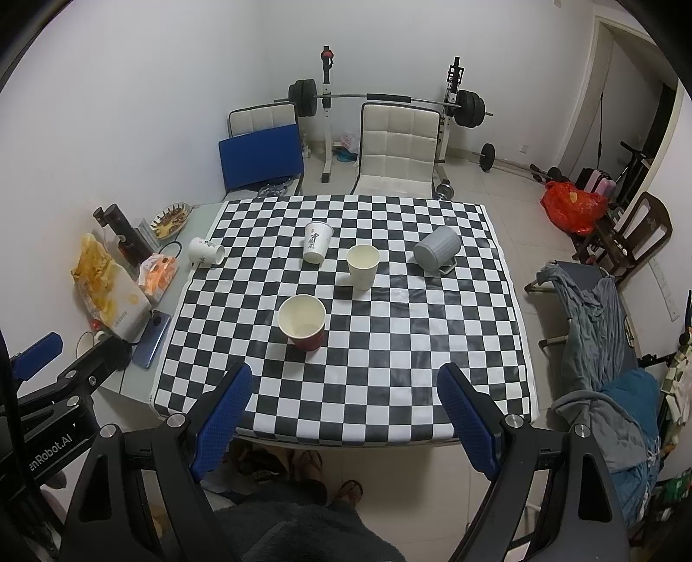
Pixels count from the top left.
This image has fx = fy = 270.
If the red paper cup at column 301, row 313 is dragged toward the grey ribbed mug at column 436, row 252, which side of the red paper cup at column 301, row 313 trails, left or right? Answer: Left
To wedge a folded napkin into the gap between the red paper cup at column 301, row 313 and the grey ribbed mug at column 436, row 252, which side of the red paper cup at column 301, row 313 should it go against, from the camera's view: right or left? Answer: Right
